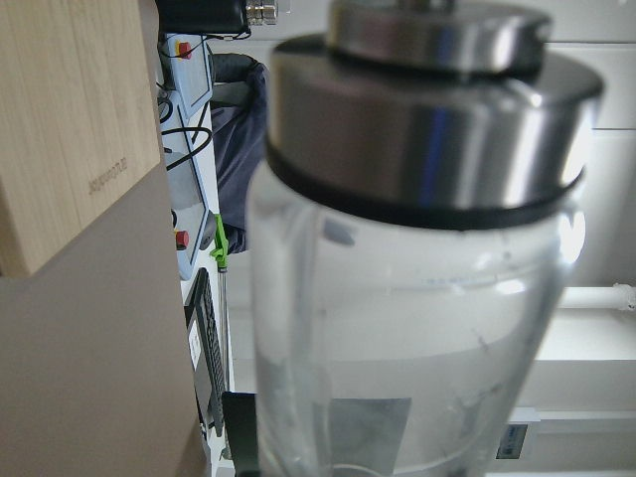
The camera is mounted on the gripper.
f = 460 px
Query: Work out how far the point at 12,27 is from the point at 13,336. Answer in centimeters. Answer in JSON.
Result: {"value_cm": 18.9}
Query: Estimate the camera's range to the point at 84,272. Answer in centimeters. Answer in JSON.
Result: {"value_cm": 37.9}
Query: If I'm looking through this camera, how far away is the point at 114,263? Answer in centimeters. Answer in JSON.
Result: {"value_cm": 43.0}
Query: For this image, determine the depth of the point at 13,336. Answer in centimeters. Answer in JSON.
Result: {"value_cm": 29.9}
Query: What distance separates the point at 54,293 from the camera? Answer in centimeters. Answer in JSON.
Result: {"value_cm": 34.1}
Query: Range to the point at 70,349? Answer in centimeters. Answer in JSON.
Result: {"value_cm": 36.3}
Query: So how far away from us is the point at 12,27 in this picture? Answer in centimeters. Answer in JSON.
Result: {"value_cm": 24.1}
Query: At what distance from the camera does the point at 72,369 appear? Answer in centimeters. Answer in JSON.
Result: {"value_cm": 36.6}
